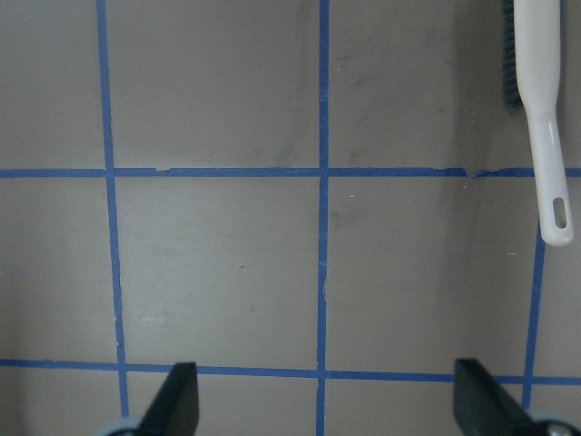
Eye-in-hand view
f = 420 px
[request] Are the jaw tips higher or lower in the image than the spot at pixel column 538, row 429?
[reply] Higher.
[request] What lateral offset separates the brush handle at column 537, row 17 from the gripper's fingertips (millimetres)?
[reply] Right: 208 millimetres.
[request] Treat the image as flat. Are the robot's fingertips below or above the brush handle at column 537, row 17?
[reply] Below.
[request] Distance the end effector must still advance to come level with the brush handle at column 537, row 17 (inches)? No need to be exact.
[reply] 9 inches.
